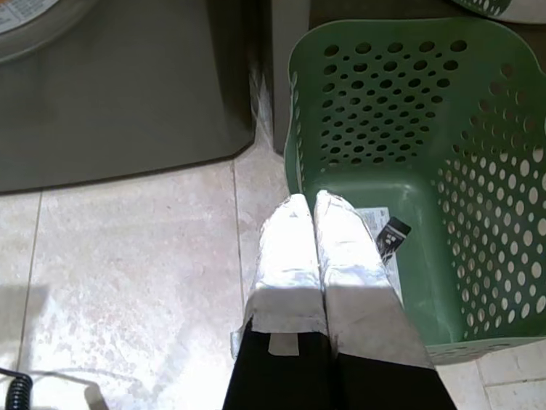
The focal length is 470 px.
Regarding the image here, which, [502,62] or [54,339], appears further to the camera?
[54,339]

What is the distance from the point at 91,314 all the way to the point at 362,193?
1.541 feet

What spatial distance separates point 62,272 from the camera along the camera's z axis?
730 mm

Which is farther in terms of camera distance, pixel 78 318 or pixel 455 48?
pixel 78 318

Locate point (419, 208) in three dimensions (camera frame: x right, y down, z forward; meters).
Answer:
(0.240, 0.005, 0.773)

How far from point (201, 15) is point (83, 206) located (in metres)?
0.395

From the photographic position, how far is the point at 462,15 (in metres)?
0.546

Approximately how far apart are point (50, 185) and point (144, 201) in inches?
6.15

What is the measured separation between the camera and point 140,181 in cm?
80.5

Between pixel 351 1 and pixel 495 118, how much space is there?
0.757ft

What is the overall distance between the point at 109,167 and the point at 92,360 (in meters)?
0.302

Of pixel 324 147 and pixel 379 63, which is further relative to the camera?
pixel 324 147

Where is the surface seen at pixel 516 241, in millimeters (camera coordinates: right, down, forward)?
(285, 43, 547)

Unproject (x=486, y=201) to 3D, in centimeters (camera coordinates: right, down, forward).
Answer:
(28.0, -0.5, 61.4)

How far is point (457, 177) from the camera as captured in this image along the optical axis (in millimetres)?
690

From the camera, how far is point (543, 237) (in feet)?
1.632

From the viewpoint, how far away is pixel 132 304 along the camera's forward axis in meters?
0.704

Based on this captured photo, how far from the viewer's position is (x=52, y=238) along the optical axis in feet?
2.484

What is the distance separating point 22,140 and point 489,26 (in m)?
0.633

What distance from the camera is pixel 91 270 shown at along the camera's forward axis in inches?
28.76

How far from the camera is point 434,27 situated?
1.821 ft
